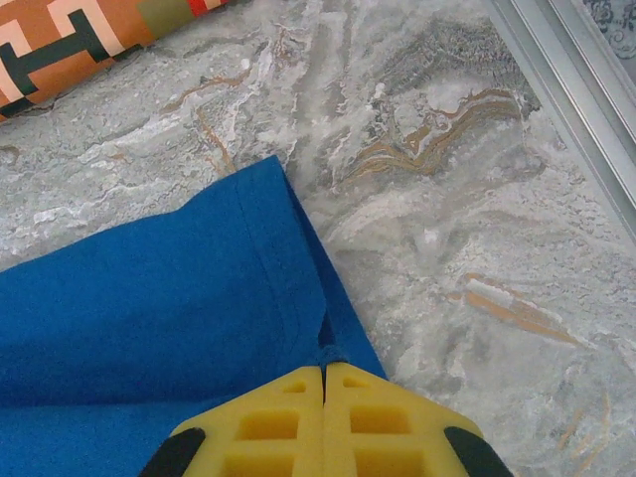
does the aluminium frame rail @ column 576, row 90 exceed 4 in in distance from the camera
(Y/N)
Y
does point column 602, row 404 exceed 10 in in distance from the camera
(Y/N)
N
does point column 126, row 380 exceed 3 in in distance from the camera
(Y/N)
Y
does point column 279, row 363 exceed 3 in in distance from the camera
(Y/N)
Y
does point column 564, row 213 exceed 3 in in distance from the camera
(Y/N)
Y
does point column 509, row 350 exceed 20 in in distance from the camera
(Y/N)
N
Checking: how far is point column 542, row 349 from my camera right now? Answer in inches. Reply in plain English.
Point column 542, row 349 sits 6.2 in from the camera.
